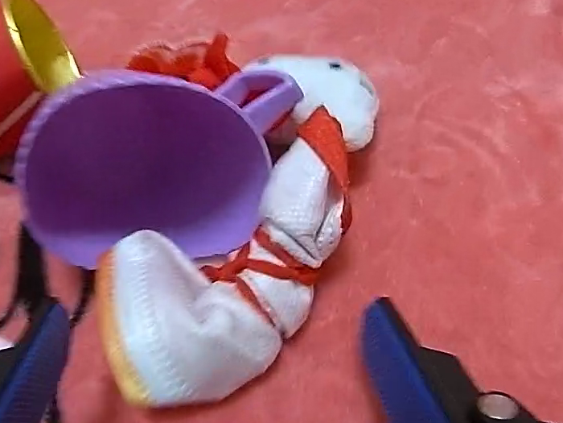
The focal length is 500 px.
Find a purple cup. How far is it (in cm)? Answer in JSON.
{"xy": [124, 151], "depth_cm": 13.9}
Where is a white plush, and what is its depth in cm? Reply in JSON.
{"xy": [330, 82], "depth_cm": 15.9}
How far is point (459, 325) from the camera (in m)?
0.124
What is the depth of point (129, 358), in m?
0.123
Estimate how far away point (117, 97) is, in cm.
12.6
